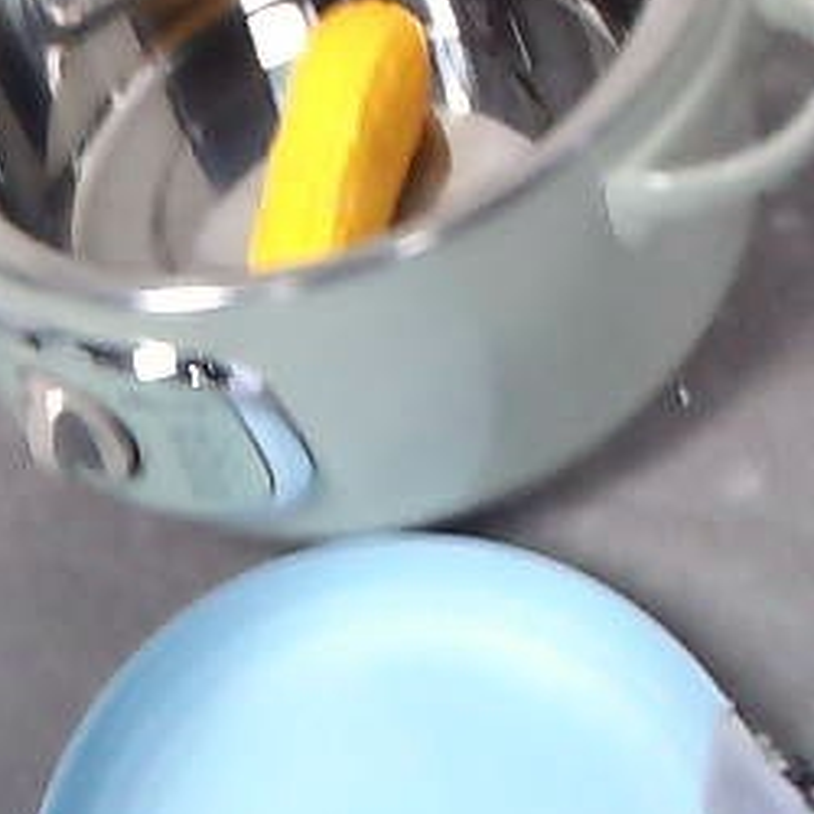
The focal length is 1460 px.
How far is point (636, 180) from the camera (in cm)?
34.1
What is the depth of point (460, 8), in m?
0.479
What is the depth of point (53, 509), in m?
0.497
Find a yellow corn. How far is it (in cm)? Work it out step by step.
Pixel: (356, 112)
Edge pixels: (281, 123), (410, 159)
Apparent size = sqrt((410 - 281)**2 + (159 - 123)**2) = 134 px
True size ~ 4.1 cm
Depth = focal length * true size / apparent size = 1460 * 4.1 / 134 = 44.7 cm
